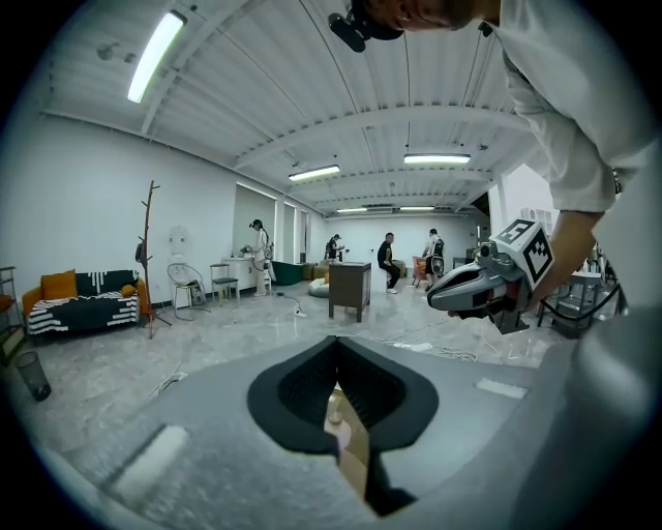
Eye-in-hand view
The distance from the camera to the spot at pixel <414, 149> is 2447 mm.
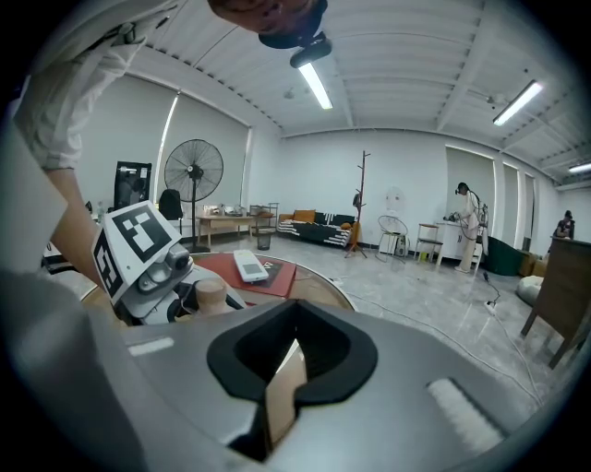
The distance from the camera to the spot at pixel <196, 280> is 153 mm.
